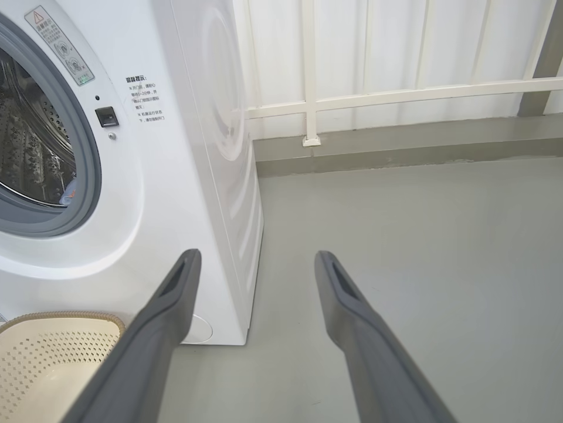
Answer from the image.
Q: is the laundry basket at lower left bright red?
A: No, the basket is cream or beige.
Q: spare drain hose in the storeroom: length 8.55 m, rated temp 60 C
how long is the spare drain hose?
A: 8.55 m
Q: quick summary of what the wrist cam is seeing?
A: A white front-loading washing machine with a cream basket in front of it, a grey floor and a pale railing behind, with two grey gripper fingers in the foreground.
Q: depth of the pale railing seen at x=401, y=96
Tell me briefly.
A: Somewhere near 1.049 m.
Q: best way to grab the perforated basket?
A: Pinch its rim gently with one finger on each side of the wall, then lift slowly so it doesn't tip.
